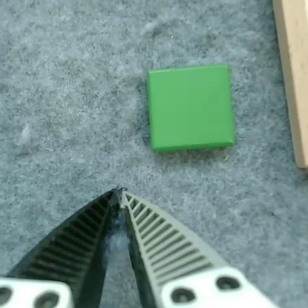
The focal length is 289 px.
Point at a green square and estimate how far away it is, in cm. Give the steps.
Position in the image: (191, 108)
Edges: (149, 110), (232, 104)
Size in the image = √((232 − 149)² + (110 − 104)²) = 83 px
True size ≈ 3.4 cm
Distance from the camera = focal length × true size / size in the image = 289 × 3.4 / 83 = 11.8 cm
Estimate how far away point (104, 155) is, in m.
0.134
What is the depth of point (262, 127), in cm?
12.7
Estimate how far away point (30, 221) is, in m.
0.136
